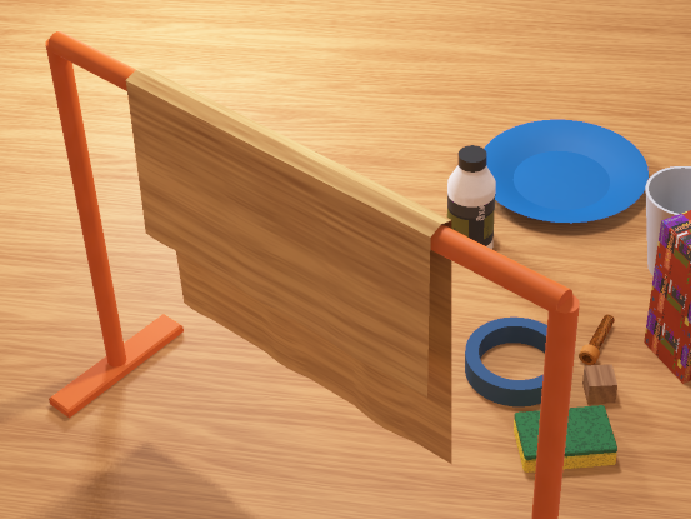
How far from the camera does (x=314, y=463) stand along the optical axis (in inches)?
54.64

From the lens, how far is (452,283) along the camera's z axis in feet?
5.161

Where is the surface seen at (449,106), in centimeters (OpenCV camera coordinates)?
(12.9, -19.0, 181.8)

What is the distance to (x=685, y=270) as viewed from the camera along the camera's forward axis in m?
1.379

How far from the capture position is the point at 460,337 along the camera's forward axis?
1.511 meters

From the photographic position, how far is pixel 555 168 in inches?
67.38

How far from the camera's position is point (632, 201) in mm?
1635

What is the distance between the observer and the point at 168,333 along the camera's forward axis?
151.1 cm

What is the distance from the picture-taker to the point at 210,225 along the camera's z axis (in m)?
1.189

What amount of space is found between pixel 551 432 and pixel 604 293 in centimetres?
54.1

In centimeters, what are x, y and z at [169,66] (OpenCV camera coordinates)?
(-23.3, -25.5, 190.9)

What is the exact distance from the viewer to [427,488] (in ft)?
4.467

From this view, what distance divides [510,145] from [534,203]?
10.0 cm

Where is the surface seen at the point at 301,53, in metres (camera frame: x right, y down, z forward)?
(-0.058, -0.273, 1.922)

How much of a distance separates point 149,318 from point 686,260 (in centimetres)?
55.9
